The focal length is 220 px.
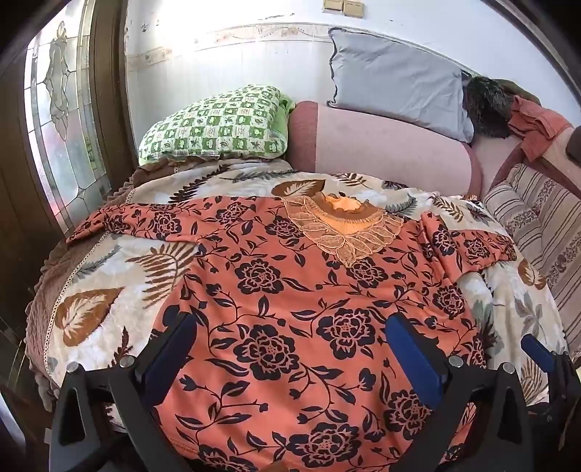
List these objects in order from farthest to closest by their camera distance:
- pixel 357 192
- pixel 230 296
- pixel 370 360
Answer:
pixel 357 192 > pixel 230 296 > pixel 370 360

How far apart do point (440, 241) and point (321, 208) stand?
0.266 meters

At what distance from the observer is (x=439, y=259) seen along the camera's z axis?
1.225 feet

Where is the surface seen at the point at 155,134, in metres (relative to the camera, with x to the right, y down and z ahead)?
(-0.451, -0.386, 0.579)

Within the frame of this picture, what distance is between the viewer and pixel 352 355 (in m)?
0.240

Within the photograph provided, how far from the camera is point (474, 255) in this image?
0.383 m

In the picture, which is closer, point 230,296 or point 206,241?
point 230,296

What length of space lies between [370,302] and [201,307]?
229 millimetres

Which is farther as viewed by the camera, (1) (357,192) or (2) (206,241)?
(1) (357,192)

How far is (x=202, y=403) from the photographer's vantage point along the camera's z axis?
189mm

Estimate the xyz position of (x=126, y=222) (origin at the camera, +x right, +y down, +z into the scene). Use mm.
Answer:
(-363, -62, 400)

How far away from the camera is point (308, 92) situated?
77.6cm

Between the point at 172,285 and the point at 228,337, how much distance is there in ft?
0.412

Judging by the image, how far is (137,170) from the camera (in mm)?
513

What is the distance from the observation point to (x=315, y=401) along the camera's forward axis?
20.2 centimetres

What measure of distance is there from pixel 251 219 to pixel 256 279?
0.146 meters

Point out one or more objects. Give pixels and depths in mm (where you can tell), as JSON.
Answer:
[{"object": "green checked pillow", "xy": [218, 123], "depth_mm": 576}, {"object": "leaf-print blanket", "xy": [109, 283], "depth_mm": 292}, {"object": "stained-glass door", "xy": [61, 120]}]

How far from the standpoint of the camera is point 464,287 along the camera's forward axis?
1.098 ft
